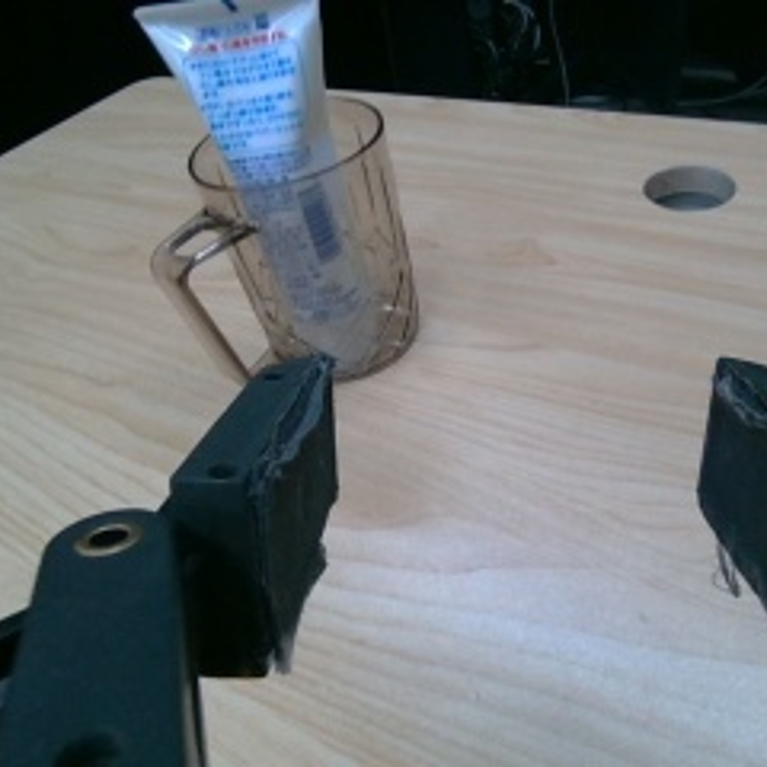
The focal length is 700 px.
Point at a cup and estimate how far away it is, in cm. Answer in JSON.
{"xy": [305, 231], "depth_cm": 25.6}
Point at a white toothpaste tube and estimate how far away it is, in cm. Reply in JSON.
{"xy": [241, 49], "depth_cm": 23.1}
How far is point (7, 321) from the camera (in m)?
0.391
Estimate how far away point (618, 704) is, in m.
0.199
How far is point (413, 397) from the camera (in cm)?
29.9
